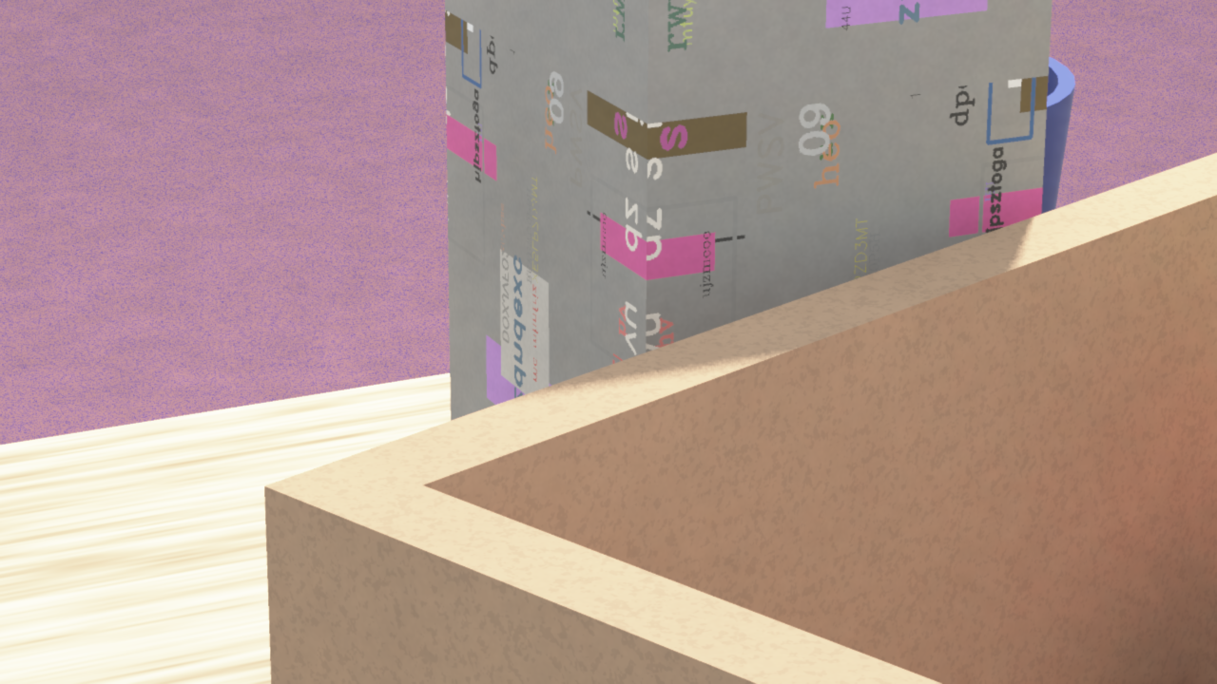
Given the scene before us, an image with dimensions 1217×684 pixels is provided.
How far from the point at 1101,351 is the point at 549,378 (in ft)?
0.28

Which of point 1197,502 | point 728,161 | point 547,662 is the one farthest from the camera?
point 1197,502

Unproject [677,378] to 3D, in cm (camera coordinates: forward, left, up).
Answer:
(40.1, -0.9, -0.5)

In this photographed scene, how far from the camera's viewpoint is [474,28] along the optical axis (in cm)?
49.9

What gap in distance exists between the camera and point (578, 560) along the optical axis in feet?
1.14

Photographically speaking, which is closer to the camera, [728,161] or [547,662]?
[547,662]

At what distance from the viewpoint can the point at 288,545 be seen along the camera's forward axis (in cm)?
36.6

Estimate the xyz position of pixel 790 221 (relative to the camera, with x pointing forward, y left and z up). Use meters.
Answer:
(0.460, -0.026, 0.017)

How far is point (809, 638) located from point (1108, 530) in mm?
161

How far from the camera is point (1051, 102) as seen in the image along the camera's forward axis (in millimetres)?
563

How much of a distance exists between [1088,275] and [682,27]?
0.229 ft

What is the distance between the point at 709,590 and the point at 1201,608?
0.407ft

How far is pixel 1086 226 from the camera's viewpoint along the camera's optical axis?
463mm

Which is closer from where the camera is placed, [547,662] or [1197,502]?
[547,662]

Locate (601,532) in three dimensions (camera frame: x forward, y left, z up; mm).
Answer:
(392, 1, -24)

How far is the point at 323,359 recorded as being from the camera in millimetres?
2884

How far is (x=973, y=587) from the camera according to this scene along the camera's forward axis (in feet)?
1.49

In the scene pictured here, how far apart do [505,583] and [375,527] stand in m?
0.02

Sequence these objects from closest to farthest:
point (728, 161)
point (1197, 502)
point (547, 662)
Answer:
point (547, 662)
point (728, 161)
point (1197, 502)

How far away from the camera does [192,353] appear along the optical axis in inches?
114.08

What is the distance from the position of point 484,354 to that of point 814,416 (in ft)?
0.35

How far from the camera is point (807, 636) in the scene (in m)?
0.33
